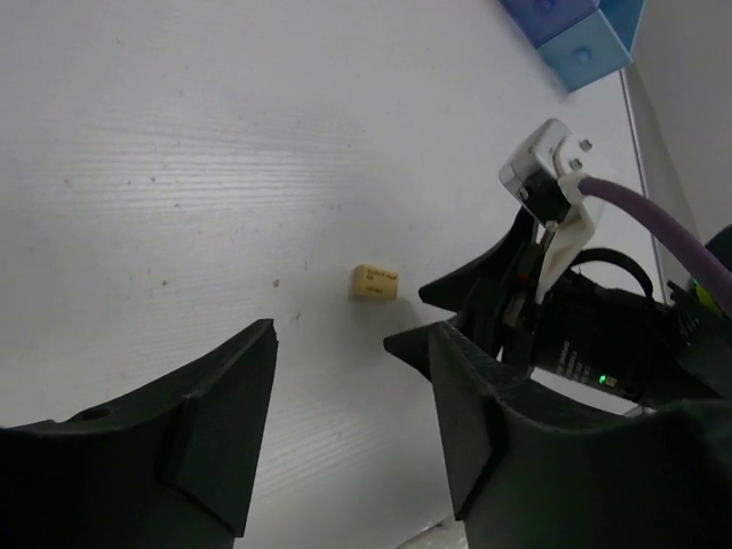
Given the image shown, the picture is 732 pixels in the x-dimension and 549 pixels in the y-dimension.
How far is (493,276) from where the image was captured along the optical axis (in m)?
0.296

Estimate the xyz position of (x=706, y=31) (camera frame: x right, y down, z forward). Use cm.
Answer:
(47.0, -34.8, 61.8)

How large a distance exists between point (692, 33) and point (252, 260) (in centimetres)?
71.7

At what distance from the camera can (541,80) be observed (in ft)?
1.698

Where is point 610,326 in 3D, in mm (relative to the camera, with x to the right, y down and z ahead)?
(122, 23, 226)

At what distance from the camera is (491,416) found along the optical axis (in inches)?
3.05

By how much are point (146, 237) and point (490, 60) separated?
0.389 m

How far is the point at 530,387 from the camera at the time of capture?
88 mm

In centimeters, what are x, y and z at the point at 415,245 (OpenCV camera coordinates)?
(3.9, -3.0, 37.6)

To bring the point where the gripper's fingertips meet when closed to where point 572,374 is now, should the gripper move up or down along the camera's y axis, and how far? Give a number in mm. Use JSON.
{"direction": "down", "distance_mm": 35}

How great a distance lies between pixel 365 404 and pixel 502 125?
1.049 ft

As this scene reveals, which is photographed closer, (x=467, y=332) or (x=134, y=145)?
(x=467, y=332)

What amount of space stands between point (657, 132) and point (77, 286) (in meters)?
0.778

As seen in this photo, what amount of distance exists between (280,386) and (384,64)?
0.914 ft

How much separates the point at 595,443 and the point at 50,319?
26.4 cm

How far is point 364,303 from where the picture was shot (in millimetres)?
340

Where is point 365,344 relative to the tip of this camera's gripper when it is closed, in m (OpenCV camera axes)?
(0.003, 0.032, 0.187)

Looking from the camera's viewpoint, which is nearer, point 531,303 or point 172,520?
point 172,520

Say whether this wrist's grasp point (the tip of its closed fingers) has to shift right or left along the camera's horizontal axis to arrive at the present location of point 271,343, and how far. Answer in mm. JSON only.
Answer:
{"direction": "left", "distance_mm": 26}

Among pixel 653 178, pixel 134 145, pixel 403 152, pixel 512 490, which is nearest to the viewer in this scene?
pixel 512 490

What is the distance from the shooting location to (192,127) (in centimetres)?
28.3

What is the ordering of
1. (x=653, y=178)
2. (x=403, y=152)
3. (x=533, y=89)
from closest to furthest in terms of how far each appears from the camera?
(x=403, y=152) < (x=533, y=89) < (x=653, y=178)

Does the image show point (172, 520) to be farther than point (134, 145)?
No

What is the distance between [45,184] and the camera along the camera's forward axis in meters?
0.235

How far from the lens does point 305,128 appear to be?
0.330 metres

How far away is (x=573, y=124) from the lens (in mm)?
546

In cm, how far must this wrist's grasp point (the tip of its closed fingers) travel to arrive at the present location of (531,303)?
11.2
